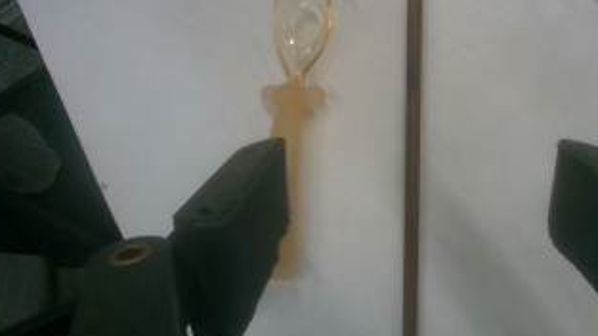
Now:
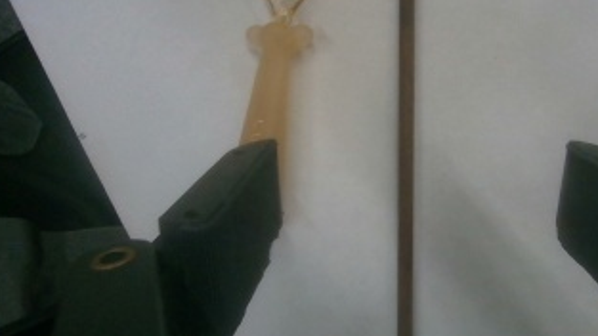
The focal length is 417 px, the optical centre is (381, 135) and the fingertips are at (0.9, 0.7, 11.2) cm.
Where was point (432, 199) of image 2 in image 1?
[437, 241]
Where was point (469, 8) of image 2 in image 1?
[473, 69]
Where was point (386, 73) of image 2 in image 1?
[394, 131]
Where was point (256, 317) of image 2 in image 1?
out of view
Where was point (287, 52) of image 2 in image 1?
[300, 110]
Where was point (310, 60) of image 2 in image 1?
[321, 118]
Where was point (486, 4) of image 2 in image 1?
[489, 66]
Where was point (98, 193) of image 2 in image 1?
[112, 231]
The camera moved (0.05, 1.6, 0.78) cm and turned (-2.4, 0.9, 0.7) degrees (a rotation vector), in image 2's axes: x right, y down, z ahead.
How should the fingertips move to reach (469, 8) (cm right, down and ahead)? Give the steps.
Same point in image 1: (473, 69)
Lens distortion: small
Corrected for the turn = (473, 69) rotated by (2.4, -0.9, -0.7) degrees = (466, 50)
Parallax in y = 50 - 8 = 42 px
Pixels from centre = 50 - 135 = -85 px
Depth = (focal length * move down - pixels from centre * move ahead) / parallax = (417 * 1.6 - (-85) * 0.78) / 42 = (667.2 - (-66.3)) / 42 = 733.5 / 42 = 17.5 cm
Right of the camera = (x - centre x) * depth / focal length = (469 - 381) * 17.5 / 417 = 3.7 cm
Down from the camera = (y - centre y) * depth / focal length = (8 - 135) * 17.5 / 417 = -5.3 cm
From the fingertips = (right, down, depth) - fingertips = (3.7, -5.3, 17.5) - (0.9, 0.7, 11.2) = (2.8, -6.0, 6.3) cm
If I closed now, would that point be between the fingertips? no
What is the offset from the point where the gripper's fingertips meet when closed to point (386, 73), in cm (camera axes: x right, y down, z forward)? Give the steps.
Same point in image 1: (394, 131)
Lens distortion: small
Corrected for the turn = (394, 131) rotated by (2.4, -0.9, -0.7) degrees = (387, 113)
Parallax in y = 113 - 73 = 40 px
Pixels from centre = 113 - 135 = -22 px
Depth = (focal length * move down - pixels from centre * move ahead) / parallax = (417 * 1.6 - (-22) * 0.78) / 40 = (667.2 - (-17.16)) / 40 = 684.36 / 40 = 17.1 cm
Right of the camera = (x - centre x) * depth / focal length = (386 - 381) * 17.1 / 417 = 0.2 cm
Down from the camera = (y - centre y) * depth / focal length = (73 - 135) * 17.1 / 417 = -2.5 cm
From the fingertips = (right, down, depth) - fingertips = (0.2, -2.5, 17.1) - (0.9, 0.7, 11.2) = (-0.7, -3.2, 5.9) cm
If I closed now, would that point be between the fingertips? no
